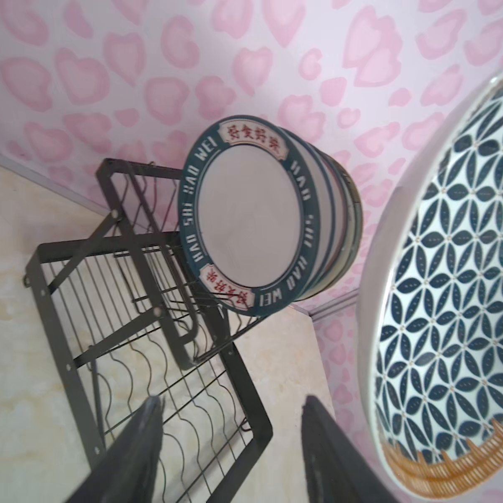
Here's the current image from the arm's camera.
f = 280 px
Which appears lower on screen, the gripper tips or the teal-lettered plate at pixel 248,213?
The gripper tips.

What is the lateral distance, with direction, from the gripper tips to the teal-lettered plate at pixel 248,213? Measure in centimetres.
1.9 centimetres right.

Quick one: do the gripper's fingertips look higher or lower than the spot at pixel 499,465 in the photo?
Higher.

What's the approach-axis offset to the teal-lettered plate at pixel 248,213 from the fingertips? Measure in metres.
0.231 metres.

